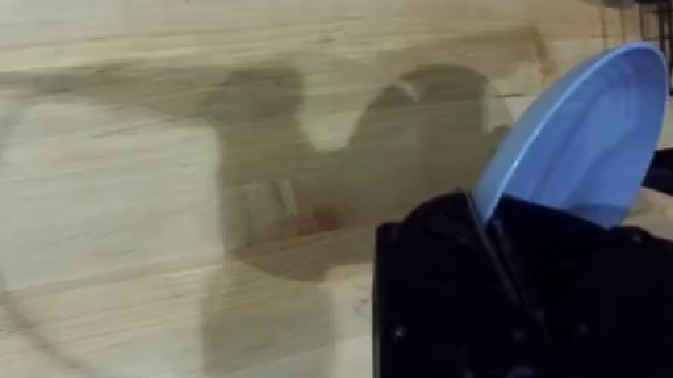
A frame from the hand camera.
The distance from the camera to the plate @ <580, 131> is 215 millimeters.
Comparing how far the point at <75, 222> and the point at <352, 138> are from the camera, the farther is the point at <352, 138>.
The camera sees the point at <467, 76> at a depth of 408 millimeters.
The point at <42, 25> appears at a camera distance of 314 millimeters.
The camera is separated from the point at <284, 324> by 376 millimeters.
